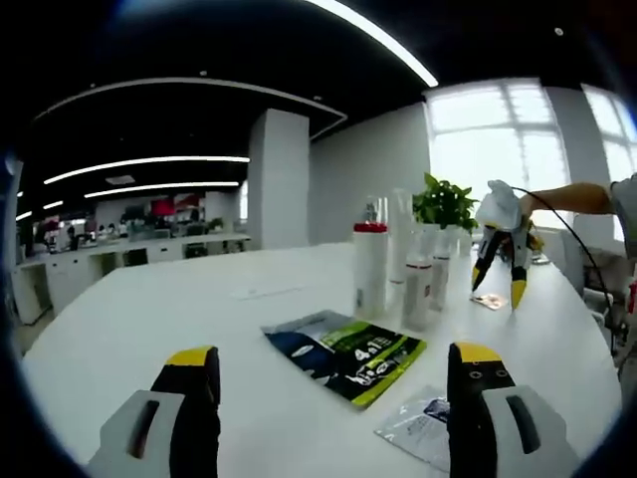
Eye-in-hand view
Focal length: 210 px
i need the depth for the spot at pixel (295, 391) Answer: 0.14 metres from the camera.
How far is it from the spot at pixel (315, 192) over to the spot at pixel (294, 171)? Answer: It comes to 1.14 metres.
Ranking the spot at pixel (472, 257) and the spot at pixel (294, 171) by distance from the camera, which comes out farther? Answer: I think the spot at pixel (294, 171).
i need the depth for the spot at pixel (173, 243) Answer: 1.75 metres or so.
Depth-wise, the spot at pixel (372, 393) or the spot at pixel (315, 192): which comes first? Answer: The spot at pixel (372, 393) is closest.
How far away from the viewer does the spot at pixel (352, 164) sit? Answer: 3.17 metres or so.
